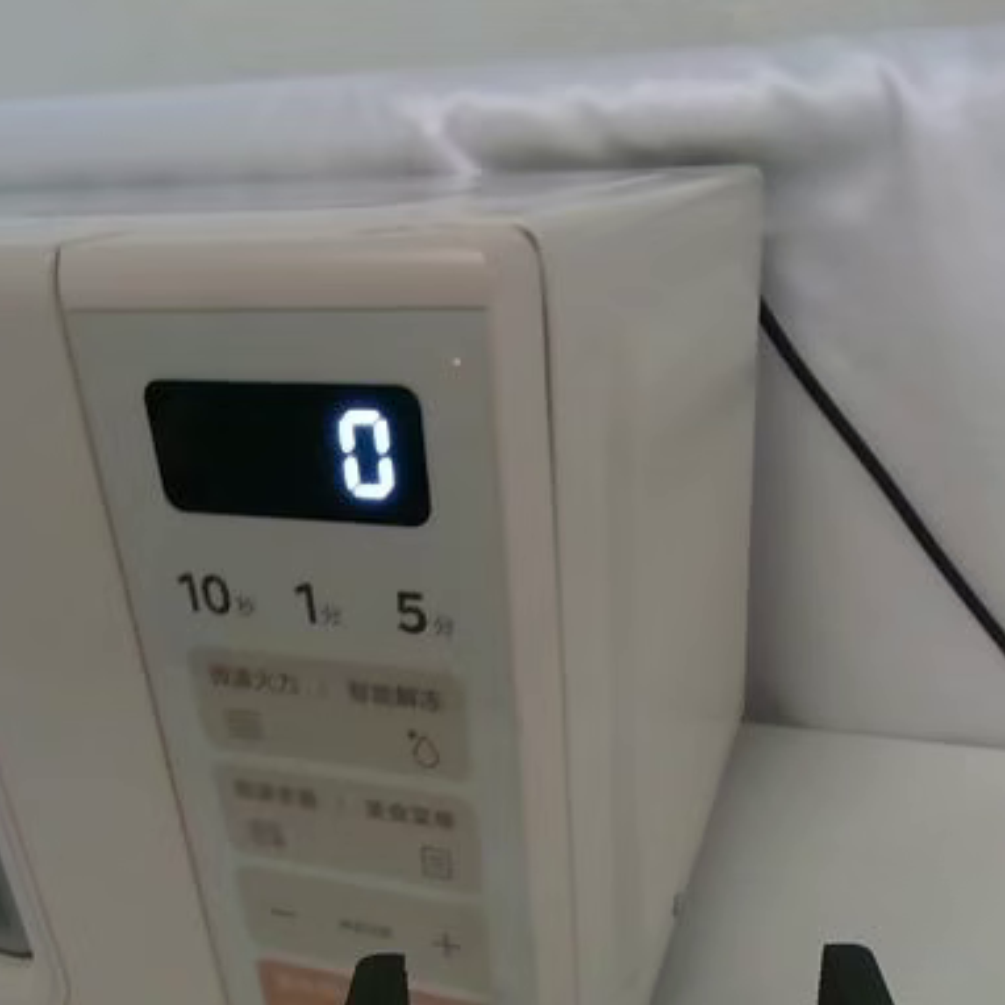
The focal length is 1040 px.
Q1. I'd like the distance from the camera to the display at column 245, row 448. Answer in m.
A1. 0.174 m

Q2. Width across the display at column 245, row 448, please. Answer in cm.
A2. 2.2 cm

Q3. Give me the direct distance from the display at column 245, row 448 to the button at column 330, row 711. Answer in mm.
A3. 51 mm

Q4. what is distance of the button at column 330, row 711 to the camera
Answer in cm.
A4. 19.4 cm

